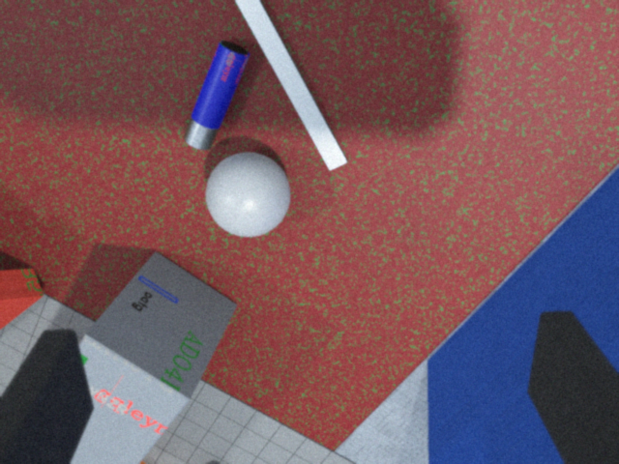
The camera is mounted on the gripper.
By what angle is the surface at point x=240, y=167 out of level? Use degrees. Roughly 61°.
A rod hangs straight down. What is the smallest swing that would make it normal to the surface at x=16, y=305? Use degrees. Roughly 60°.
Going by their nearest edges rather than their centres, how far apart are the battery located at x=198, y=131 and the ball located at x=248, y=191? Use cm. Roughly 1 cm.
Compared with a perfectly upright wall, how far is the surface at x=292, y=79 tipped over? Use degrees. Roughly 90°.
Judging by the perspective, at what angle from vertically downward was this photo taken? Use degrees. Roughly 28°.
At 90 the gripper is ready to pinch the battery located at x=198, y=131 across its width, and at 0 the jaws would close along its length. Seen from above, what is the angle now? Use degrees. Roughly 63°.
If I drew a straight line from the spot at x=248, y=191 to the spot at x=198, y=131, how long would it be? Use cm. Roughly 4 cm.
